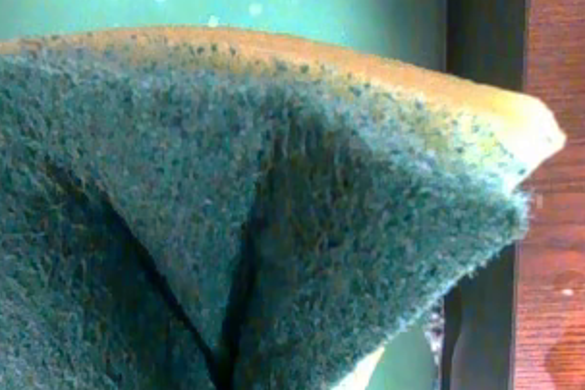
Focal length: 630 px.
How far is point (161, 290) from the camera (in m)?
0.07
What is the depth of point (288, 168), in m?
0.06
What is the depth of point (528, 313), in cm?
20.1
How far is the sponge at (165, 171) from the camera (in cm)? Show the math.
Actual span ≈ 5.0 cm
Edge pixels: (8, 42), (377, 346)
Span in pixels = √((377 − 8)² + (346 − 42)²) = 478 px
Distance = focal length × actual span / span in pixels = 630 × 5.0 / 478 = 6.6 cm
